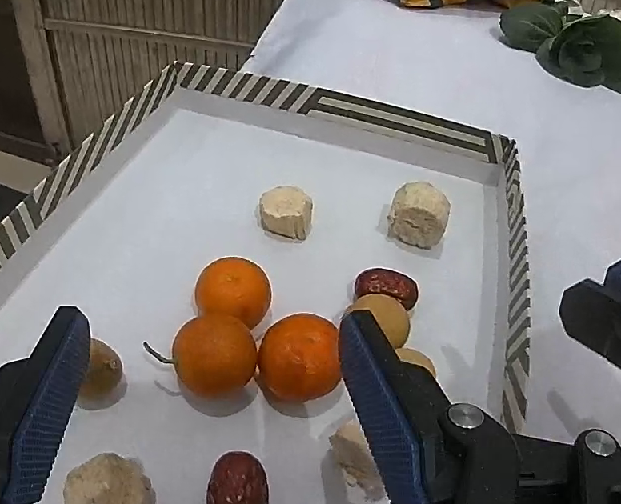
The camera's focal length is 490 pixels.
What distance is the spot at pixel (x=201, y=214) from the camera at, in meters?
I'd say 0.254 metres.

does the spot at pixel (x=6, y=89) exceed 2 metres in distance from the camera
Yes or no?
No.

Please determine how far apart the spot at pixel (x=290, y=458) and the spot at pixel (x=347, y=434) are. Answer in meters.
approx 0.027 metres

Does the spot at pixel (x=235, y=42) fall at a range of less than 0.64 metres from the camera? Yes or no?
No.

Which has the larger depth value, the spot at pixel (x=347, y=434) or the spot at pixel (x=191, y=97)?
My answer is the spot at pixel (x=191, y=97).

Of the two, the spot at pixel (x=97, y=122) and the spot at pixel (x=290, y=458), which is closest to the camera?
The spot at pixel (x=290, y=458) is the nearer one.

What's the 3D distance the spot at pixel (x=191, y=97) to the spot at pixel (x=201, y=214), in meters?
Around 0.103 metres, point to point.

